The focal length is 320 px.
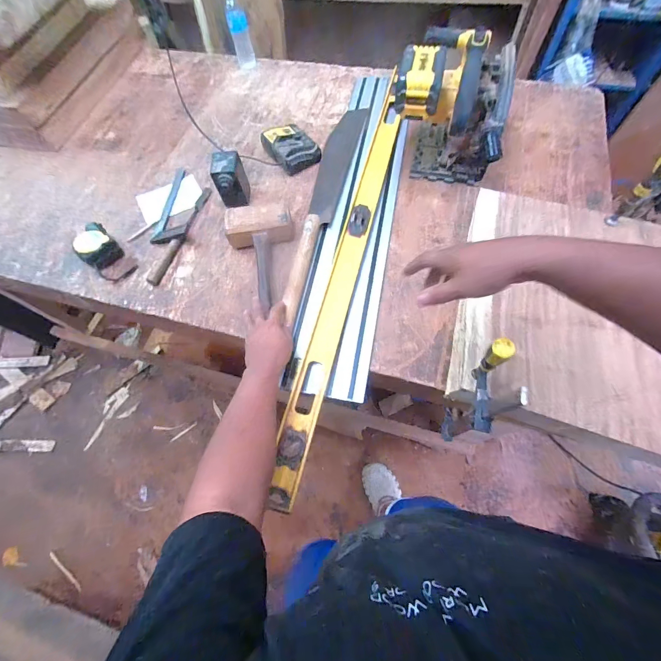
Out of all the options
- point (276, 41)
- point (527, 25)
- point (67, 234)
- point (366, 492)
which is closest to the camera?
point (67, 234)

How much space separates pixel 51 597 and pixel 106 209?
135.5cm

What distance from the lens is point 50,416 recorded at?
150.4 cm

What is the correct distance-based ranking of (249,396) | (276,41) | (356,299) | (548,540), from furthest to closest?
(276,41)
(356,299)
(249,396)
(548,540)

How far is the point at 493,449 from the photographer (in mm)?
1322

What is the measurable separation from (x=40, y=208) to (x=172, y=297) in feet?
1.700

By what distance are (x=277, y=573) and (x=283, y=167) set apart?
1.337 metres

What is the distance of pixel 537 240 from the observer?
309 mm

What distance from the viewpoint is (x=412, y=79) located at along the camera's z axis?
0.620 metres

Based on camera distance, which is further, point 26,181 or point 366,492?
point 366,492

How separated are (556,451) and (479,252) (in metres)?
1.385

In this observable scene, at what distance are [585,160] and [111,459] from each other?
1972 mm

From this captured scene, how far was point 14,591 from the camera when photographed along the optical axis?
1.148 m

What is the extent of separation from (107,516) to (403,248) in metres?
1.560

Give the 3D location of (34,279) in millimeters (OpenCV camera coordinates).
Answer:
(-692, -118, 758)

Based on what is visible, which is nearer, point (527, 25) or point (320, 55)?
point (527, 25)

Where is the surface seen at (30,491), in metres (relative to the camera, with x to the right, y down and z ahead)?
(-1.285, 0.688, 1.386)

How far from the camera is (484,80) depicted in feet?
2.310

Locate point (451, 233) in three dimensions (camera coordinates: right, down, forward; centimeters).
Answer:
(27.7, -22.1, 73.9)

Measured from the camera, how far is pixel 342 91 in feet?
3.230

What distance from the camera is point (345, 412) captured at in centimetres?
139.4

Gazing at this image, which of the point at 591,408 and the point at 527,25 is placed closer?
the point at 591,408

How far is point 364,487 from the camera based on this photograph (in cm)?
129.5
